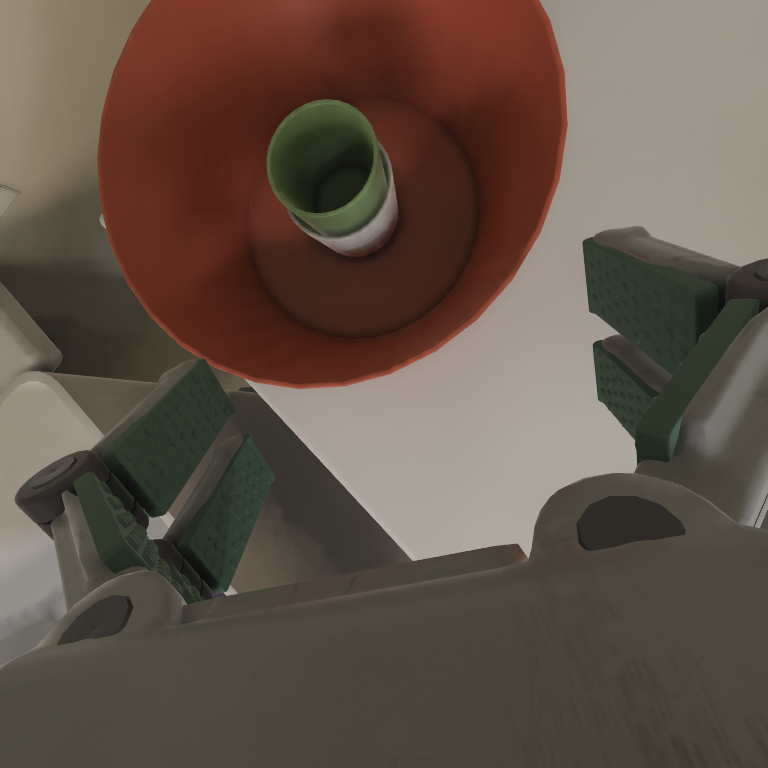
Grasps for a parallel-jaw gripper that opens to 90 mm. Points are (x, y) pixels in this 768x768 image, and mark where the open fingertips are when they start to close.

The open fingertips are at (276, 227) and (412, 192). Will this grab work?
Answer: Yes

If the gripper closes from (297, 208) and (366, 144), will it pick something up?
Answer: No

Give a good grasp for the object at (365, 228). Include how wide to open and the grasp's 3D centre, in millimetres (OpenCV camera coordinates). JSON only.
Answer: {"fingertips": [[278, 232], [403, 141]], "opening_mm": 88, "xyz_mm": [-26, -113, 242]}

